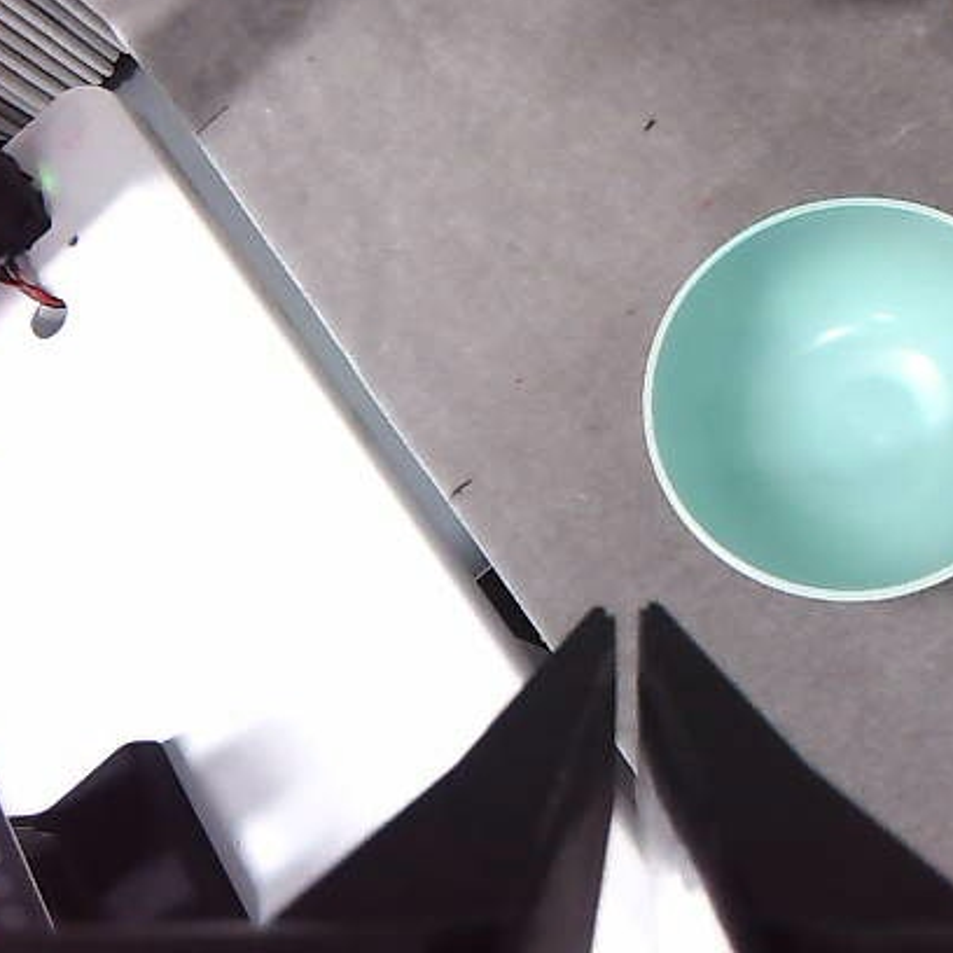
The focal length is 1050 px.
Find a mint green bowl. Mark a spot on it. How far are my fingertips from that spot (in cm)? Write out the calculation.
Where the fingertips would meet: at (629, 641), depth ~ 12.3 cm
Mint green bowl: at (860, 379), depth ~ 35.4 cm
Forward = object depth - fingertip depth = 35.4 - 12.3 = 23.1 cm
Right of the fingertips ~ 8.0 cm
Down from the fingertips ~ -3.3 cm
Straight-line distance = sqrt(forward**2 + right**2 + down**2) = sqrt(23.1**2 + 8.0**2 + (-3.3)**2) = 24.7 cm
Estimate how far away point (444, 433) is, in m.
0.401
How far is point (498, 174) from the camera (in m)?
0.427
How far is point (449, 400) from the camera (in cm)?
40.4
